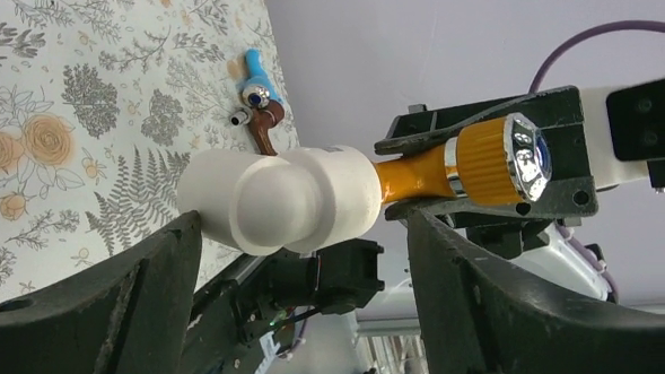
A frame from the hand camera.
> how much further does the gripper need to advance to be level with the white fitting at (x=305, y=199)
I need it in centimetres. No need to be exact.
~1 centimetre
